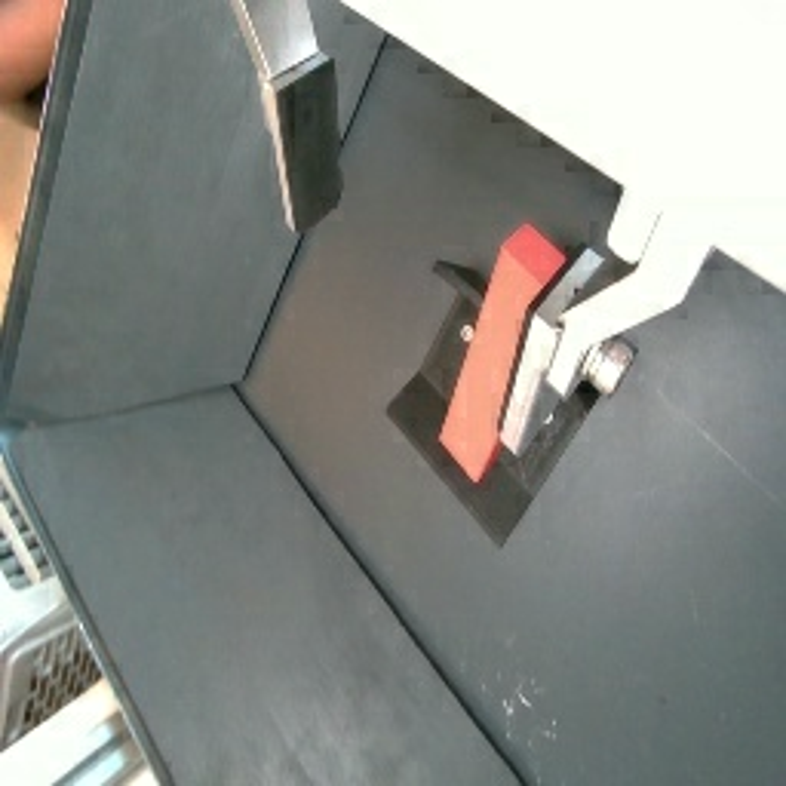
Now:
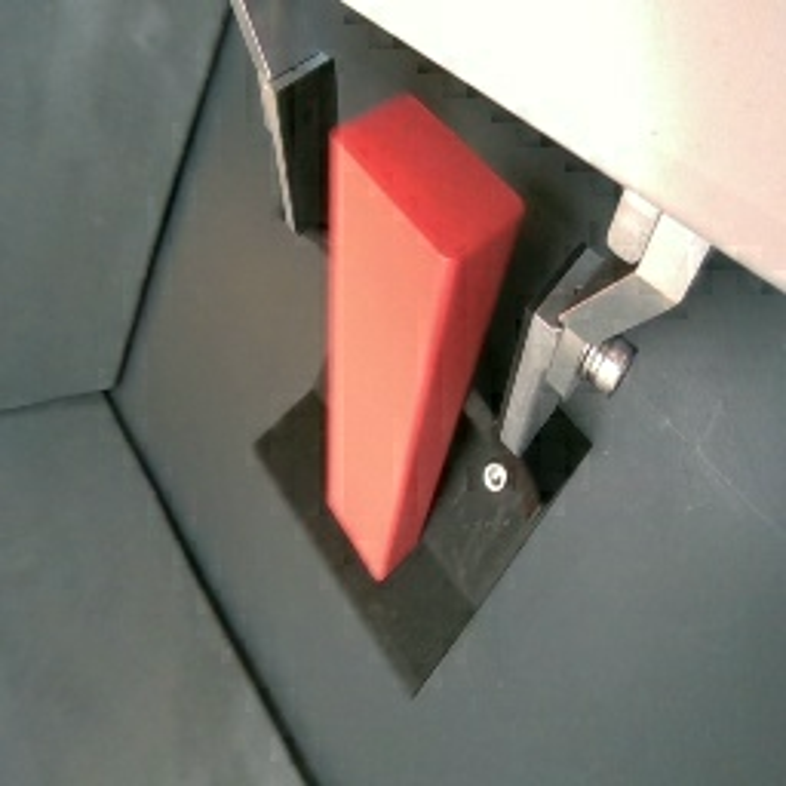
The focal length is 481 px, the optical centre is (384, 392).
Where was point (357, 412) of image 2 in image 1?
[483, 376]
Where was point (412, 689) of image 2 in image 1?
[499, 543]
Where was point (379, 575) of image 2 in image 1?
[476, 478]
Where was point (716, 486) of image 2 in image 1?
[668, 409]
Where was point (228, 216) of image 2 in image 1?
[347, 257]
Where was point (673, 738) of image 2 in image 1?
[649, 551]
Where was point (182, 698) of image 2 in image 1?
[321, 590]
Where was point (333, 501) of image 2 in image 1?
[444, 438]
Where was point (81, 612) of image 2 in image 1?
[239, 539]
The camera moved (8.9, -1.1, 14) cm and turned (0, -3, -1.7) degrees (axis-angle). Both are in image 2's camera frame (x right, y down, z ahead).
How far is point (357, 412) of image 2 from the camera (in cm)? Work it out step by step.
In image 1: (483, 376)
Lens distortion: small
Without the rotation = (483, 376) rotated by (0, 3, 1.7) degrees = (510, 379)
Disparity in x = 510 - 357 = 153 px
Pixels from centre = 510 - 384 = 126 px
Depth = (focal length * move right - pixels from centre * move ahead) / disparity = (481 * 8.9 - 126 * 14) / 153 = (4280.9 - 1764) / 153 = 2516.9 / 153 = 16.5 cm
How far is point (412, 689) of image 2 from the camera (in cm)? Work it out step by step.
In image 1: (499, 543)
Lens distortion: small, but non-square pixels can throw off triangulation
Estimated depth: about 20.3 cm
